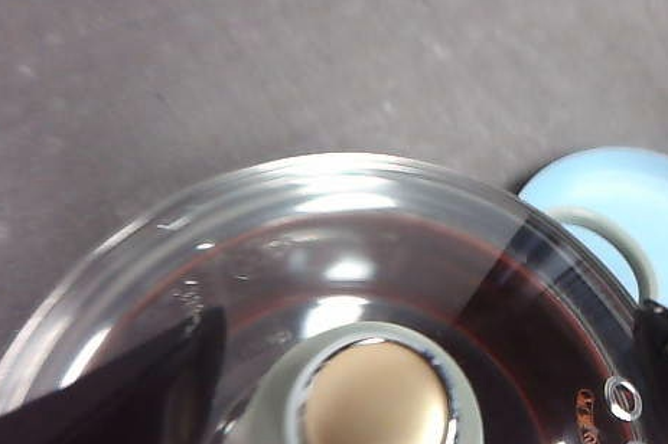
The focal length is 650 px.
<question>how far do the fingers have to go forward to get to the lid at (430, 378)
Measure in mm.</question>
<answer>41 mm forward.</answer>
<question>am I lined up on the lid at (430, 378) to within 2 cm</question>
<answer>no</answer>
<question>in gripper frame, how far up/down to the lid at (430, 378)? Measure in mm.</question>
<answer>43 mm down.</answer>
